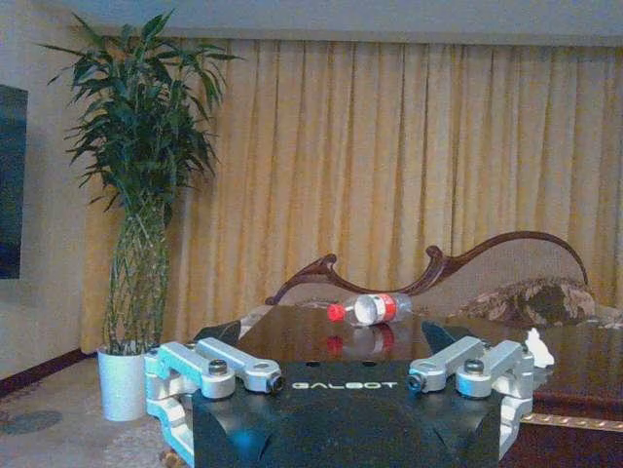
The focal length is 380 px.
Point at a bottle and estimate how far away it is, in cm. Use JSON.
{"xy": [364, 309], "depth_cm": 78.4}
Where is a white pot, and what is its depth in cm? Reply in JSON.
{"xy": [122, 372], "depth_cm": 192.1}
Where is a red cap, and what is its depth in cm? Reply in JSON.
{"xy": [336, 312], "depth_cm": 73.1}
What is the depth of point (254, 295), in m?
2.700
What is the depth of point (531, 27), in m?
2.284
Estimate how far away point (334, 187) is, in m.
2.632
